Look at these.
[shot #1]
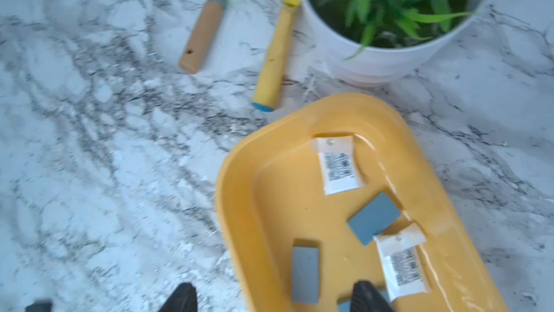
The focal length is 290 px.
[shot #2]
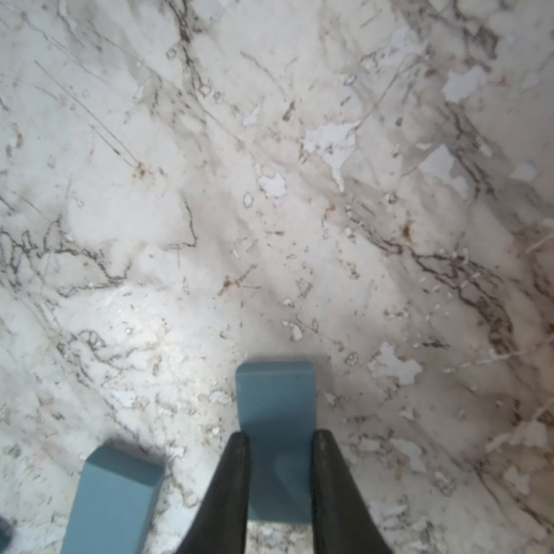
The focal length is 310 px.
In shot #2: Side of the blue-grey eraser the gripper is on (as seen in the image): right
